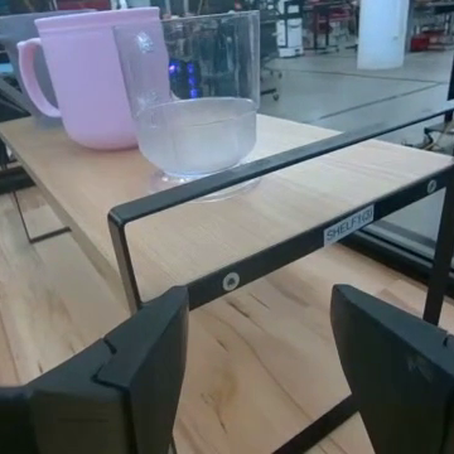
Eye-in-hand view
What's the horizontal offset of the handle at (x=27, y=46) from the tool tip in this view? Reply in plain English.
Maybe 15.8 cm left.
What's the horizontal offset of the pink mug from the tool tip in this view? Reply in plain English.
Maybe 10.2 cm left.
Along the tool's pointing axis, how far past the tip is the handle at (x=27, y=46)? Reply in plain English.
24.0 cm along the approach axis.
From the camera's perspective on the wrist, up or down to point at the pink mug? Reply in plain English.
Go up to aim at the pink mug.
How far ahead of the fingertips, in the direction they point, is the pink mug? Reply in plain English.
18.6 cm from the fingertips.
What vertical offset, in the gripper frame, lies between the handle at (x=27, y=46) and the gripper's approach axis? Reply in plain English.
Just 7.7 cm up.
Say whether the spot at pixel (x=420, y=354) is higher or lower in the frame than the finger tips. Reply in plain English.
In the frame, the spot at pixel (x=420, y=354) appears lower than the finger tips.
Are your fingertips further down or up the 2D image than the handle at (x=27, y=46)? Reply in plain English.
The fingertips are further down in the 2D image.
